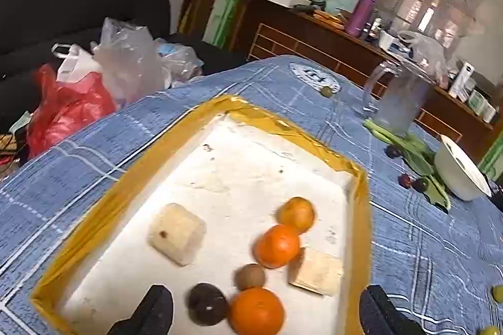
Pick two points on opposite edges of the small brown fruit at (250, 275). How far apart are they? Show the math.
Real size ≈ 2.4 cm
Edge pixels: (233, 279), (266, 273)
Size in the image = sqrt((266 - 233)^2 + (279 - 273)^2) = 34 px
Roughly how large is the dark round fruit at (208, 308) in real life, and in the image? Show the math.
Real size ≈ 2.8 cm
Edge pixels: (196, 284), (216, 324)
Size in the image = sqrt((216 - 196)^2 + (324 - 284)^2) = 45 px
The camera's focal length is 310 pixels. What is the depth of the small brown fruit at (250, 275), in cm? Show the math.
Depth = focal length * real size / size in the image = 310 * 2.4 / 34 = 21.9 cm
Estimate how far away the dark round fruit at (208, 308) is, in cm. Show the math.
Depth = focal length * real size / size in the image = 310 * 2.8 / 45 = 19.3 cm
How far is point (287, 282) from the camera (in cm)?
24.2
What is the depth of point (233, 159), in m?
0.327
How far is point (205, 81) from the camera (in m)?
0.430
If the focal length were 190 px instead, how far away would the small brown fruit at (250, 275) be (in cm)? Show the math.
Depth = focal length * real size / size in the image = 190 * 2.4 / 34 = 13.4 cm
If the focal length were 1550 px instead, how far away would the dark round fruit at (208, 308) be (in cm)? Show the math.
Depth = focal length * real size / size in the image = 1550 * 2.8 / 45 = 96.4 cm
